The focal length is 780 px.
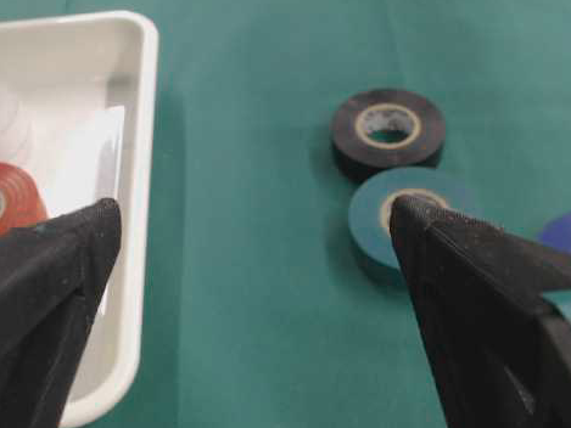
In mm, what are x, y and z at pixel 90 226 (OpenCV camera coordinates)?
(-36, 2, 142)

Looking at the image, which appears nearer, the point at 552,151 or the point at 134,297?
the point at 134,297

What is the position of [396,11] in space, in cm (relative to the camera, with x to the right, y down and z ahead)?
(7.9, -14.4, 55.2)

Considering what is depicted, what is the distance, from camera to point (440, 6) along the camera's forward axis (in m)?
0.553

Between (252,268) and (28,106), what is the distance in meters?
0.206

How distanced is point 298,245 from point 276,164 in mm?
61

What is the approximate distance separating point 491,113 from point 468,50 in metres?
0.062

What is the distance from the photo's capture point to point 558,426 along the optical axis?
0.311ft

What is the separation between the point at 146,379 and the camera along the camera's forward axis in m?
0.373

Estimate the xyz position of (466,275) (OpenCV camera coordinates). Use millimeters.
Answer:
(28, 9, 121)

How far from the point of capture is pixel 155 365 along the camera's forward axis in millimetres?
378

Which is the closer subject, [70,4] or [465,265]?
[465,265]

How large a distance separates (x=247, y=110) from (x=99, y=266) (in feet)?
1.152

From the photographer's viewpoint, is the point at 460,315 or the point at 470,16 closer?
the point at 460,315

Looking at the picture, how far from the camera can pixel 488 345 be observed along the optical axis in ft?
0.376

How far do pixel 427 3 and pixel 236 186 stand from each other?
0.707ft

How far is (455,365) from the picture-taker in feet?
0.444

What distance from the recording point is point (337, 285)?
0.405m

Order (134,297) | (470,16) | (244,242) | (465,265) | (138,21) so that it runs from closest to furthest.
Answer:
(465,265)
(134,297)
(244,242)
(138,21)
(470,16)

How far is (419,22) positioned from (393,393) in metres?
0.284

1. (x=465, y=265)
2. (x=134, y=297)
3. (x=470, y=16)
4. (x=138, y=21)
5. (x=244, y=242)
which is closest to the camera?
(x=465, y=265)

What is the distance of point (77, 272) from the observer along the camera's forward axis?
137mm

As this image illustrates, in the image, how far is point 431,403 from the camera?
1.183 feet
